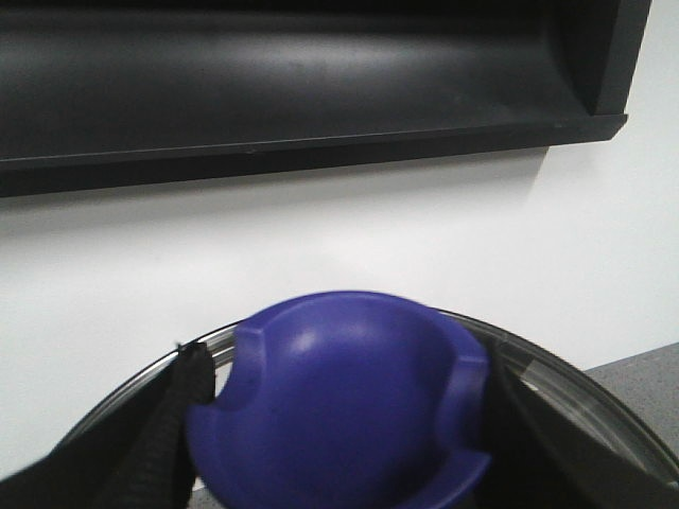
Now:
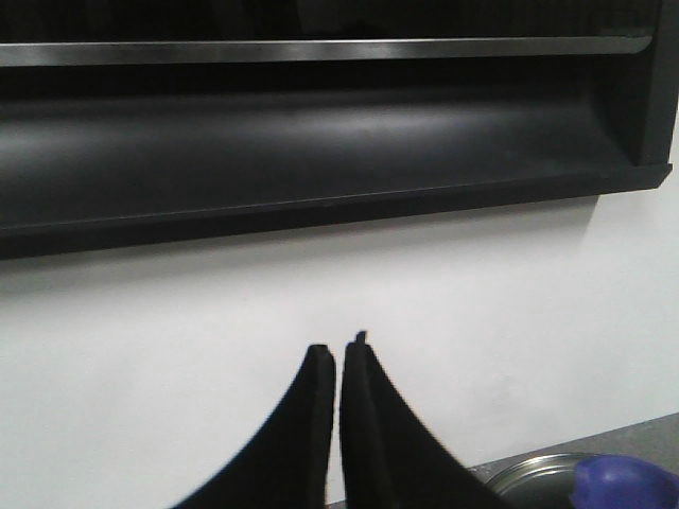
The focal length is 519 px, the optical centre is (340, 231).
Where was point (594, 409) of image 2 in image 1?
hidden
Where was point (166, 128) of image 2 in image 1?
[49, 50]
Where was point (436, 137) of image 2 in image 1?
[381, 75]
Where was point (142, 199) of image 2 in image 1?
[19, 138]
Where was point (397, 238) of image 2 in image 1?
[336, 188]
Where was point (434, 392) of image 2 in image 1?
hidden
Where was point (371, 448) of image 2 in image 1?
on the gripper
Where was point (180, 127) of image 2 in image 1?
[69, 49]
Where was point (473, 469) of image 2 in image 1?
hidden
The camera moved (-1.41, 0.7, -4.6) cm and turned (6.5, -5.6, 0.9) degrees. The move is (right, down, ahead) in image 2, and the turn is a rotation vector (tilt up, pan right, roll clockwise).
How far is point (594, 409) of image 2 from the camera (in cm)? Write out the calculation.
Same point in image 1: hidden, so can't triangulate
Depth ≈ 60.9 cm
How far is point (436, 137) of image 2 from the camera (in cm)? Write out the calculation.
Same point in image 1: (381, 75)
Lens distortion: small
With the camera's turn undone = (381, 75) rotated by (-6.5, 5.6, -0.9) degrees = (429, 135)
Parallax in x = 429 − 436 = -7 px, too small to triangulate
Depth ≈ 44.1 cm
